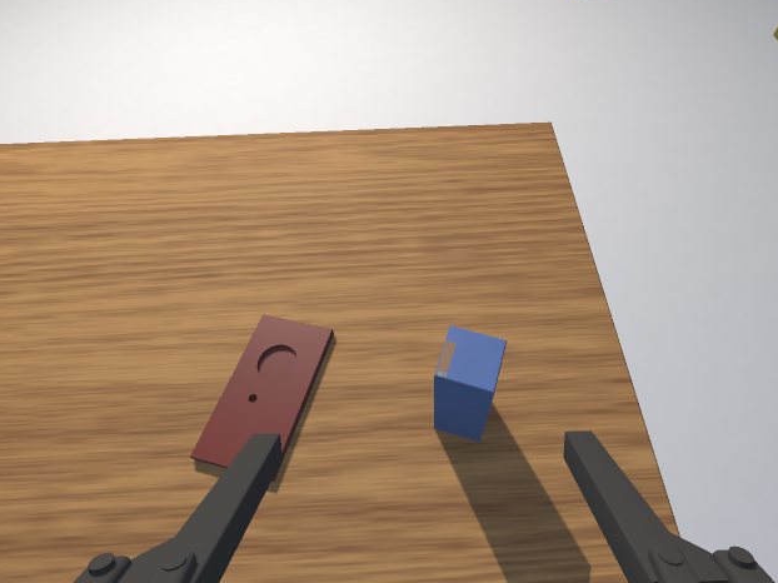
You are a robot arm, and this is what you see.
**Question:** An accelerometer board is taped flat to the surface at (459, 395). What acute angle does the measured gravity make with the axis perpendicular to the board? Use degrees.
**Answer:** 90

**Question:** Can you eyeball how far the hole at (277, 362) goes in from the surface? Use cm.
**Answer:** 0.4

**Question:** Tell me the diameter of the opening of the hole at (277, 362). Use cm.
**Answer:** 3.5

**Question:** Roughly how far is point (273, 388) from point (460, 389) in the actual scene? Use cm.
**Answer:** 18.2

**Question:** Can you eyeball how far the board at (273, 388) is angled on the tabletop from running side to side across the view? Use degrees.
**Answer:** 74

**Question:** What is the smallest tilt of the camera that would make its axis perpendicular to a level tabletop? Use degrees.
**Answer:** 34

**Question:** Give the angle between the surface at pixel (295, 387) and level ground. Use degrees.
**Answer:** 0

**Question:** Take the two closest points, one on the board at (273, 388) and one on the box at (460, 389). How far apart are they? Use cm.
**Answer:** 11.0

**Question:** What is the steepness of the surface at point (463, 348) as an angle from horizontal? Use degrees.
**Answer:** 0

